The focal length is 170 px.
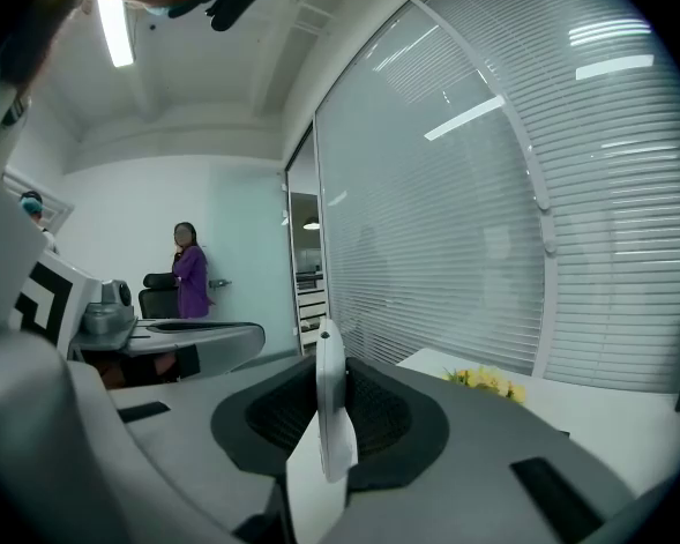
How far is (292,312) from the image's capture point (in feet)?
6.773

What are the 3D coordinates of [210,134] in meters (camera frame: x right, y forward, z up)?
(-1.643, 1.566, 1.785)

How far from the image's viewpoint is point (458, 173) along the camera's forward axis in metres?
0.439

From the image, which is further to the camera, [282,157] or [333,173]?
[282,157]

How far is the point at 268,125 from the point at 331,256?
2.378 meters

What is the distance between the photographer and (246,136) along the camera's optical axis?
5.931 ft

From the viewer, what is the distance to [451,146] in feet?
1.423

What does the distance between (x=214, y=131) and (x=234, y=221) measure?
1360 millimetres

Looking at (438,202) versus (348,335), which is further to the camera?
(348,335)

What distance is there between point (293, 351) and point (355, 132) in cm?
227.1

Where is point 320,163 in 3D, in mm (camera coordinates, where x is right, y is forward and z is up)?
(-140, 1170, 808)

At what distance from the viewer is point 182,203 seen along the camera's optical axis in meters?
1.436

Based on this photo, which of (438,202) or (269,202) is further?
(269,202)

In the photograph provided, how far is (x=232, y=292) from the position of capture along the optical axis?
67.31 inches

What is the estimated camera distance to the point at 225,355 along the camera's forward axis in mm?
106

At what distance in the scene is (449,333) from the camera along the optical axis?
0.518m

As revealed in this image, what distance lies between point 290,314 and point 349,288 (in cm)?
130.5
